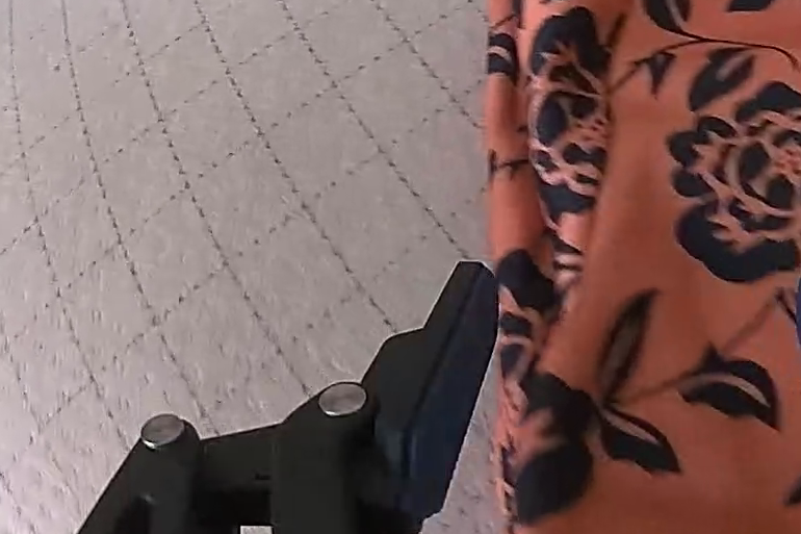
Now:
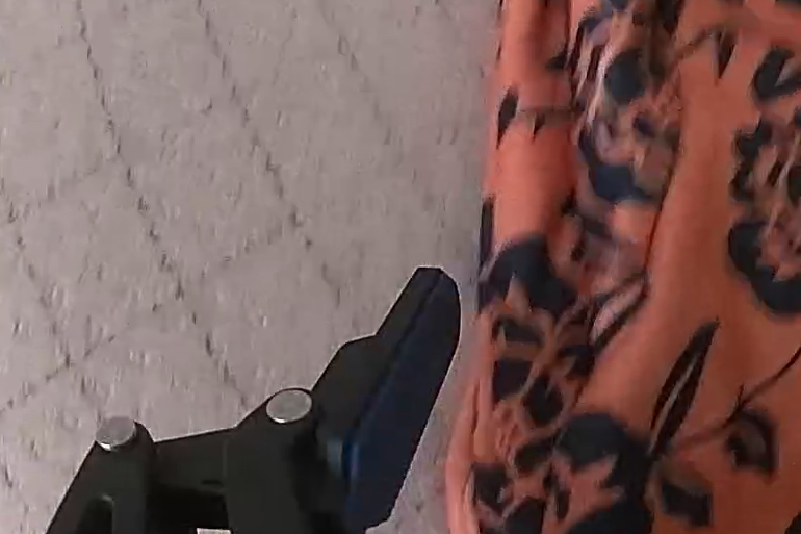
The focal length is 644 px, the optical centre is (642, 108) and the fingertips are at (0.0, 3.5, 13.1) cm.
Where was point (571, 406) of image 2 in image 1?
[533, 376]
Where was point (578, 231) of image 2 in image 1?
[553, 243]
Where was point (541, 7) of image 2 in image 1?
[510, 83]
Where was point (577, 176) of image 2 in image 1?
[540, 202]
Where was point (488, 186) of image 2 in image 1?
[495, 228]
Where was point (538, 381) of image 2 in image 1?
[530, 364]
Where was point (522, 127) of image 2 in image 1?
[501, 176]
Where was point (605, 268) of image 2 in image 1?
[562, 267]
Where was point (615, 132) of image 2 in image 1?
[549, 164]
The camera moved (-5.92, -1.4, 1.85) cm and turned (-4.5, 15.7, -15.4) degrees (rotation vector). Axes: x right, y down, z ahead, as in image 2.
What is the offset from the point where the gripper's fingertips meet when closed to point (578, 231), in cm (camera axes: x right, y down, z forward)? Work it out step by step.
Same point in image 1: (553, 243)
Lens distortion: small
Corrected for the turn = (553, 243) rotated by (4.5, -15.7, 15.4) degrees = (336, 145)
Shift in x = 336 - 578 = -242 px
Pixels from centre = 336 - 642 = -306 px
Depth = (focal length * move right - pixels from centre * move ahead) / shift = (644 * (-5.92) - (-306) * 1.85) / (-242) = (-3812.48 - (-566.1)) / (-242) = -3246.38 / (-242) = 13.4 cm
Right of the camera = (x - centre x) * depth / focal length = (578 - 642) * 13.4 / 644 = -1.3 cm
Down from the camera = (y - centre y) * depth / focal length = (231 - 108) * 13.4 / 644 = 2.6 cm
Offset = (right, down, depth) - fingertips = (-1.3, 2.6, 13.4) - (0.0, 3.5, 13.1) = (-1.3, -0.9, 0.3) cm
Would closing now pinch that exact spot? maybe
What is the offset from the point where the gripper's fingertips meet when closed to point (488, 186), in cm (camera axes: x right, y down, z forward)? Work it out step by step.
Same point in image 1: (495, 228)
Lens distortion: small
Corrected for the turn = (495, 228) rotated by (4.5, -15.7, 15.4) degrees = (272, 114)
Shift in x = 272 - 488 = -216 px
Pixels from centre = 272 - 642 = -370 px
Depth = (focal length * move right - pixels from centre * move ahead) / shift = (644 * (-5.92) - (-370) * 1.85) / (-216) = (-3812.48 - (-684.5)) / (-216) = -3127.98 / (-216) = 14.5 cm
Right of the camera = (x - centre x) * depth / focal length = (488 - 642) * 14.5 / 644 = -3.5 cm
Down from the camera = (y - centre y) * depth / focal length = (186 - 108) * 14.5 / 644 = 1.8 cm
Offset = (right, down, depth) - fingertips = (-3.5, 1.8, 14.5) - (0.0, 3.5, 13.1) = (-3.5, -1.7, 1.4) cm
Would closing now pinch that exact spot? no
